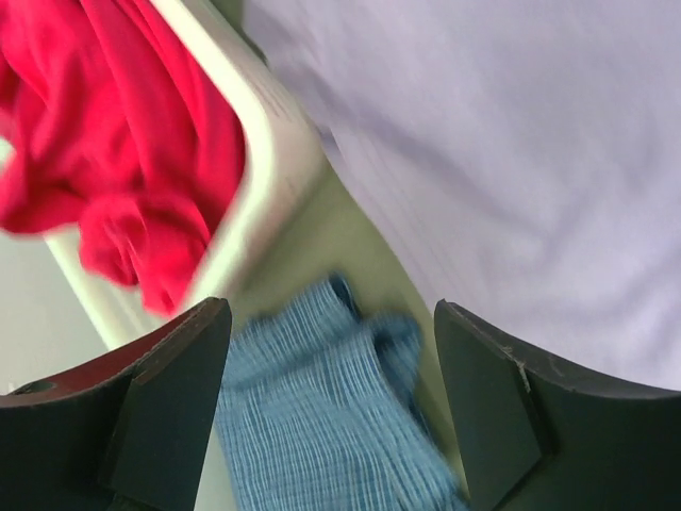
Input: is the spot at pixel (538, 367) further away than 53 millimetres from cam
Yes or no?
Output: yes
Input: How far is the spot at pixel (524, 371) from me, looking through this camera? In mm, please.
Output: 83 millimetres
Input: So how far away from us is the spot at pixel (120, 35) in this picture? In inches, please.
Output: 8.2 inches
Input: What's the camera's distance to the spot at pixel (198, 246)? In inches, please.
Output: 10.3 inches
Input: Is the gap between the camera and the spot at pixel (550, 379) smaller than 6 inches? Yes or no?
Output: yes
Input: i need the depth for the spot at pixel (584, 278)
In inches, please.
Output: 8.5 inches
